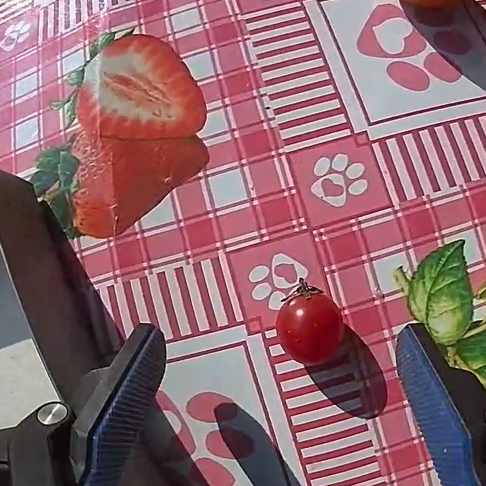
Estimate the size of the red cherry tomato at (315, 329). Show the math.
True size ~ 2.2 cm
Edge pixels: (280, 306), (340, 346)
Size in pixels = sqrt((340 - 280)**2 + (346 - 306)**2) = 72 px
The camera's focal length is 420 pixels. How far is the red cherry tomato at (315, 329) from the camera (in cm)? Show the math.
Depth = focal length * true size / size in pixels = 420 * 2.2 / 72 = 12.8 cm
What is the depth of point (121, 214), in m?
0.15
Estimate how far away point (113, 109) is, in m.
0.15
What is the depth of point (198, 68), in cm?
15.6
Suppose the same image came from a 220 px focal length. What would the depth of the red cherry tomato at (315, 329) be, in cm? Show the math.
Depth = focal length * true size / size in pixels = 220 * 2.2 / 72 = 6.7 cm
